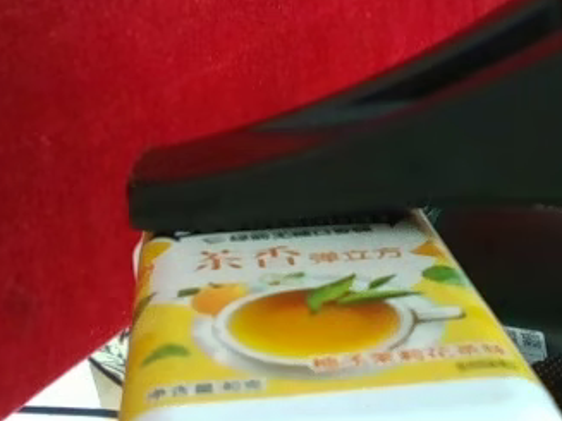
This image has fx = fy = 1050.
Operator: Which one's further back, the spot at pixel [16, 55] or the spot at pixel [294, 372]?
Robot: the spot at pixel [16, 55]
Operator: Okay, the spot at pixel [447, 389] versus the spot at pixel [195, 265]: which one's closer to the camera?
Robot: the spot at pixel [447, 389]
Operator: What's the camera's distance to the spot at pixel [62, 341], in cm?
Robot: around 40.5cm
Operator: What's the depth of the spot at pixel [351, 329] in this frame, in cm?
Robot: around 10.2cm
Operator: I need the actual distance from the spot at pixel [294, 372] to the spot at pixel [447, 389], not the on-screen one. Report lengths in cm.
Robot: around 1.4cm
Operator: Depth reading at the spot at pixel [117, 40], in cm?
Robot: around 41.1cm
